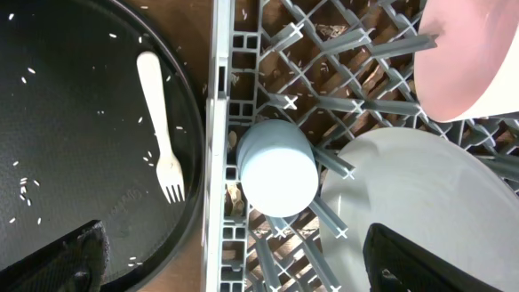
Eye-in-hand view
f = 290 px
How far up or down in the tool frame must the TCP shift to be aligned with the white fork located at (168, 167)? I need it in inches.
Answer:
Move 3.6 in down.
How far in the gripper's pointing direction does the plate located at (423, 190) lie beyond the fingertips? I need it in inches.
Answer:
Estimated 4.4 in.
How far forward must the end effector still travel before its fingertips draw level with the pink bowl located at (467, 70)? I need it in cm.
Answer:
That'd be 11.9 cm.
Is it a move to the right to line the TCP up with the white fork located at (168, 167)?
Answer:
nope
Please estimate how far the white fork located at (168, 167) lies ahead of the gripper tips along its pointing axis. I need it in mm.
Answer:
It's 189 mm.
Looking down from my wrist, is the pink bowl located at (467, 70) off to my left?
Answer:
nope
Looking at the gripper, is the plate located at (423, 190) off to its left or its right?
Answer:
right
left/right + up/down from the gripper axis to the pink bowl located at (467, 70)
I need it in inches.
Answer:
Move 6.1 in right and 1.1 in up.
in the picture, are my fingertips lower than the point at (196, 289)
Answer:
Nope.
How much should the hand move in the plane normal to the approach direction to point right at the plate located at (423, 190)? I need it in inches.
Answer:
It's 5.8 in right and 2.4 in down.
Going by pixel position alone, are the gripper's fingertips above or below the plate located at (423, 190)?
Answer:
The gripper's fingertips appear below the plate located at (423, 190) in the picture.
